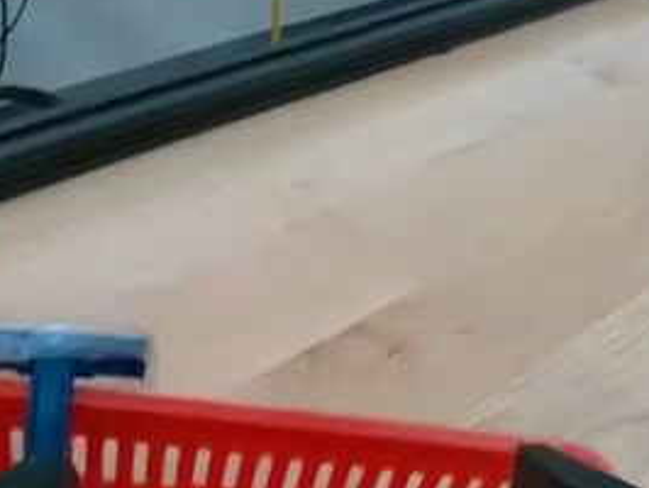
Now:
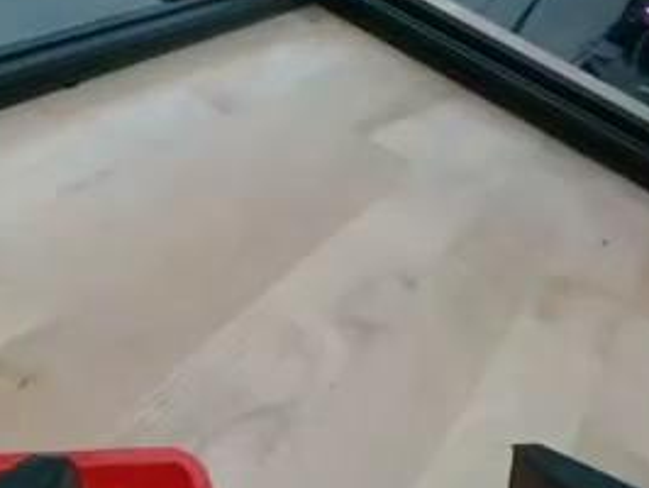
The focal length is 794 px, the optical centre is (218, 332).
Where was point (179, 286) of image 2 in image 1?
[553, 270]
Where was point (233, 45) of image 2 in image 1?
[621, 7]
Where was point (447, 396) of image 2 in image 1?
out of view
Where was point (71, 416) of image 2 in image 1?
[437, 392]
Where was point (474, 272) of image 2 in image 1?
out of view
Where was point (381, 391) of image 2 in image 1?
out of view
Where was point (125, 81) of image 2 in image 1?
[500, 47]
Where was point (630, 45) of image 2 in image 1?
out of view
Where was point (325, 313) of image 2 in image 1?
out of view
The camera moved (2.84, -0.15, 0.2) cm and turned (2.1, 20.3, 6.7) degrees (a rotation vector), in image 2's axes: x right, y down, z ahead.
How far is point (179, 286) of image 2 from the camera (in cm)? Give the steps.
In image 1: (553, 270)
Lens distortion: small
Corrected for the turn = (553, 270) rotated by (-2.1, -20.3, -6.7) degrees = (247, 283)
Disparity in x = 247 - 179 = 68 px
Pixels from centre = 247 - 218 = 29 px
Depth = (focal length * move right - pixels from centre * move ahead) / disparity = (794 * 2.84 - 29 * 0.2) / 68 = (2254.96 - 5.8) / 68 = 2249.16 / 68 = 33.1 cm
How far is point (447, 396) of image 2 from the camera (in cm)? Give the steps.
In image 1: out of view, so can't triangulate
Depth: about 32.4 cm
